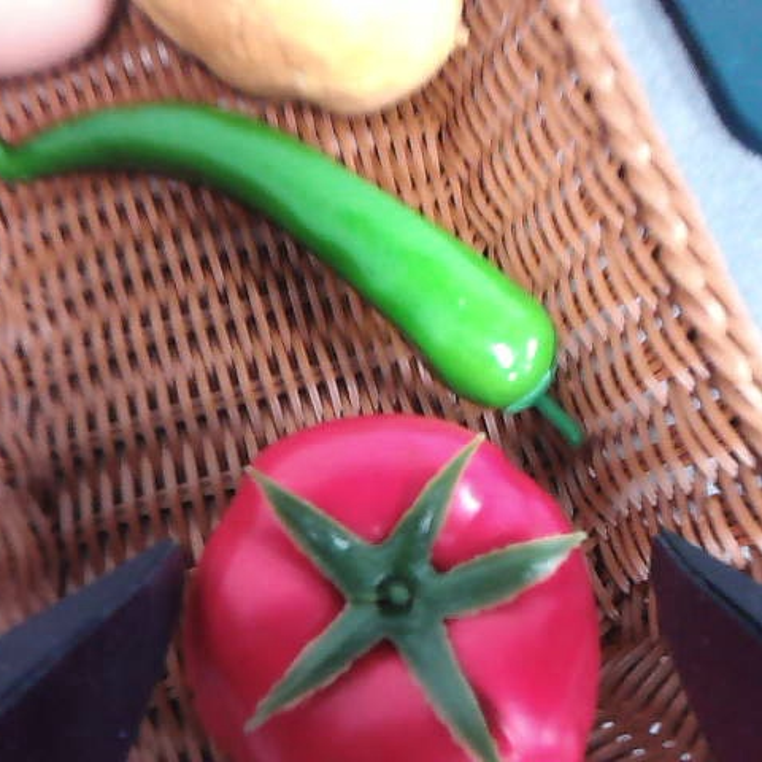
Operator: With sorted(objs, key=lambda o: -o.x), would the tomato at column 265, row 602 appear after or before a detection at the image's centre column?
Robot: after
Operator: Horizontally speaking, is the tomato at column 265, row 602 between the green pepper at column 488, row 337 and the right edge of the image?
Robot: no
